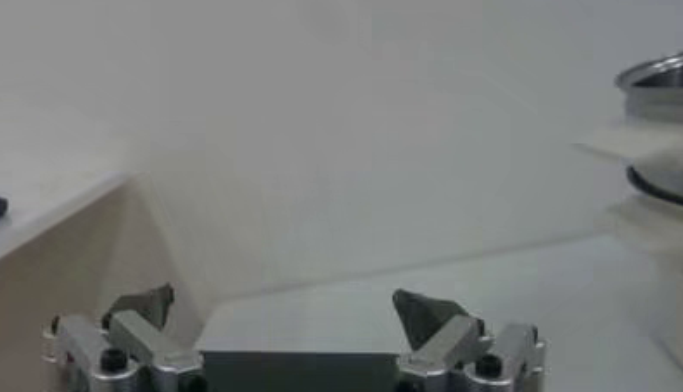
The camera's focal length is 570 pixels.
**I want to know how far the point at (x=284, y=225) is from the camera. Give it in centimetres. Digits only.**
74.2

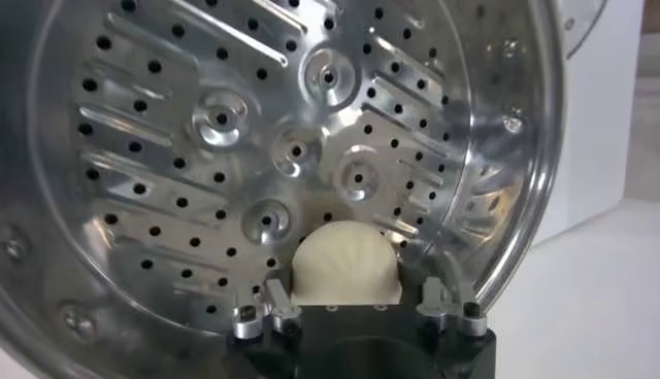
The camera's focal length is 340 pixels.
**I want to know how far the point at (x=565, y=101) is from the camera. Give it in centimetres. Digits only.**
20.0

